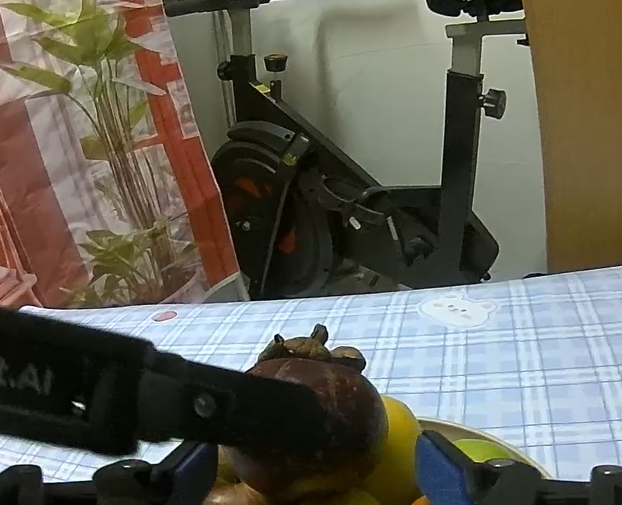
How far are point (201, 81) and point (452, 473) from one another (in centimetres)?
153.6

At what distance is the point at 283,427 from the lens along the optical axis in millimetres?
102

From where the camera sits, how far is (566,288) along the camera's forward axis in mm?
371

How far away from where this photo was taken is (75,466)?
0.301 metres

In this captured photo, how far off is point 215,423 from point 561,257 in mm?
516

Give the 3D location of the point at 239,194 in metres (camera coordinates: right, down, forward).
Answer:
(-0.193, -0.159, 1.341)

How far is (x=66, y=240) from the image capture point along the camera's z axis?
98.7cm

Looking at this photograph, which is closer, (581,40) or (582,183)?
(581,40)

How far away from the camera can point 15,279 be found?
90.7cm

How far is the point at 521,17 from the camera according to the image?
745 mm

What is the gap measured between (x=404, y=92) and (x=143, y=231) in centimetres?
73.9

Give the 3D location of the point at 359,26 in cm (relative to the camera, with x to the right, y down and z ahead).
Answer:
(12.7, -60.9, 123.6)

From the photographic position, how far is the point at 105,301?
1062 millimetres

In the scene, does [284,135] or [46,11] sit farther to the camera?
[284,135]

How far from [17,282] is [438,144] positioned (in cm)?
105.0

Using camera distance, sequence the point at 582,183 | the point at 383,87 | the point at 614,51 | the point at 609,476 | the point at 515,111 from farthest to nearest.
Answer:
the point at 383,87 > the point at 515,111 > the point at 582,183 > the point at 614,51 > the point at 609,476

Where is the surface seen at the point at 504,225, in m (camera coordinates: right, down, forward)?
(0.490, -0.078, 1.207)

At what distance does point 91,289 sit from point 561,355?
0.990m

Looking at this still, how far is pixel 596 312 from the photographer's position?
1.076 ft

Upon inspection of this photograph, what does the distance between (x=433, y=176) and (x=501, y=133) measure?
23.9cm

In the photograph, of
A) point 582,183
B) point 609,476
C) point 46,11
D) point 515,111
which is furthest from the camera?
point 515,111

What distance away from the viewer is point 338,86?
4.493 feet

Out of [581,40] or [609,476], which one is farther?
[581,40]
